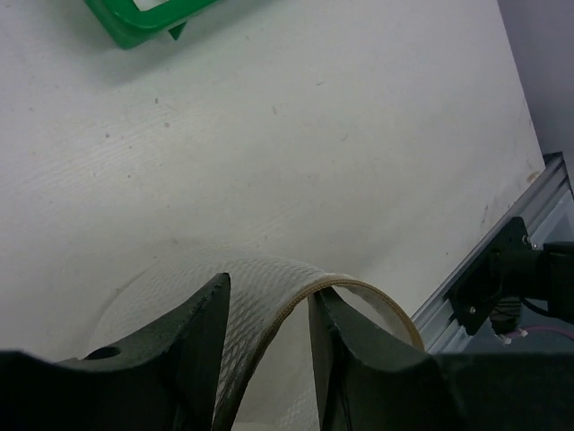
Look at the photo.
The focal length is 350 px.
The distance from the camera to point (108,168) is 24 cm.
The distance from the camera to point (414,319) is 40 cm.
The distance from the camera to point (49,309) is 22 cm.
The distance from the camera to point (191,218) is 27 cm.
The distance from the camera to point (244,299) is 15 cm.
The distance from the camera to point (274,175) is 31 cm.
